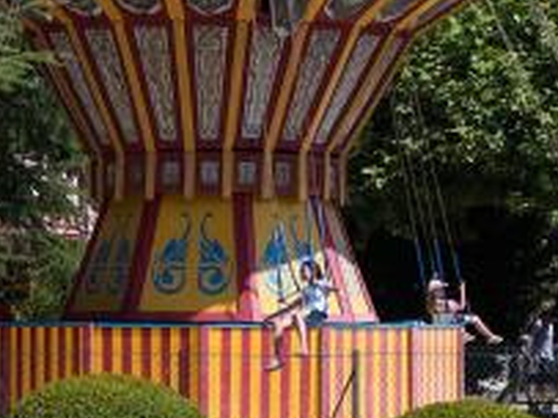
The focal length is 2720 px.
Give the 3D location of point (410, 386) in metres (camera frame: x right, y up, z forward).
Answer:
(1.53, -2.05, 31.51)

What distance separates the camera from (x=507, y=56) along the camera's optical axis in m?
42.2

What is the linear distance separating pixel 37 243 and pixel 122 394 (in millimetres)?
23319

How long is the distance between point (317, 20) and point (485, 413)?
51.8 feet

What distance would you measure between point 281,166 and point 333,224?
52.2 inches

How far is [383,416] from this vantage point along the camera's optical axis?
31.4 metres

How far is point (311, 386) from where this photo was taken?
3133 cm

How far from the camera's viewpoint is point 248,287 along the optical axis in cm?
3221

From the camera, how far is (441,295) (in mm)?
35725

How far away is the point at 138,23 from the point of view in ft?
105

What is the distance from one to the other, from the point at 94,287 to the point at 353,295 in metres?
3.18

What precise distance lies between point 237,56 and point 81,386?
11.5m

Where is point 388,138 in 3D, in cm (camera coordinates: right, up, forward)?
(177, 113, 4393)

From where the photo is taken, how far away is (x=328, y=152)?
33.6 metres

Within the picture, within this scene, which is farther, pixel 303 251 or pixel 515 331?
pixel 515 331

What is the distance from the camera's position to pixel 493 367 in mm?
36236

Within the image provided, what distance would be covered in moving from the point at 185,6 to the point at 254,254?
3.09 m

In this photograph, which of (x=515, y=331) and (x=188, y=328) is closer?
(x=188, y=328)

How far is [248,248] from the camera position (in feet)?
106

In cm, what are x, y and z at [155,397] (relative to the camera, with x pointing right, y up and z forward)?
(-96, -146, 2104)
